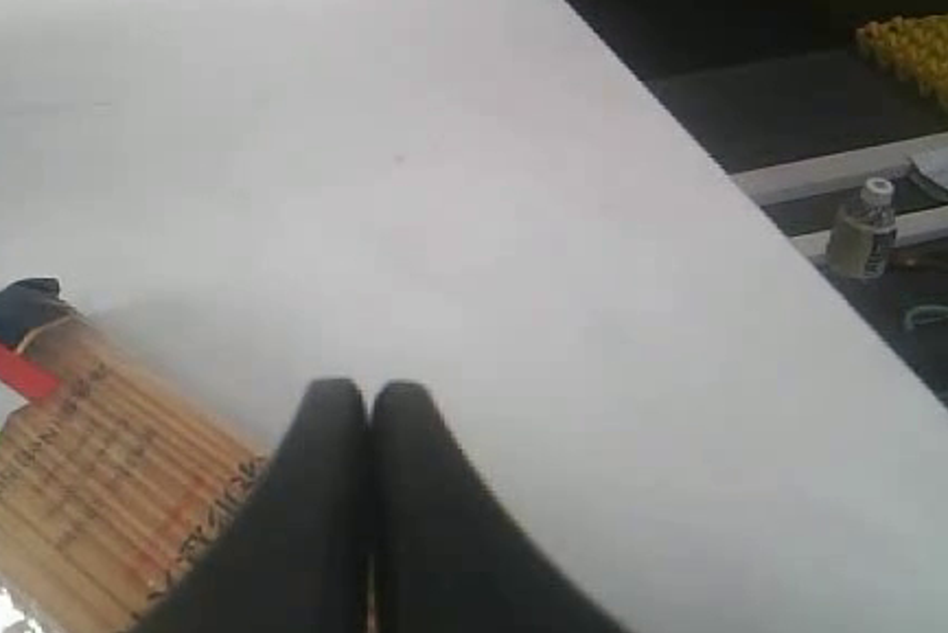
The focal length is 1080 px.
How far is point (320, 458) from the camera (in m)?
0.10
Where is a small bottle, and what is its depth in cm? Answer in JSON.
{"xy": [865, 226], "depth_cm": 101.8}
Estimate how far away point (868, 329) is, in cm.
37.6
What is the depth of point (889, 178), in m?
1.18
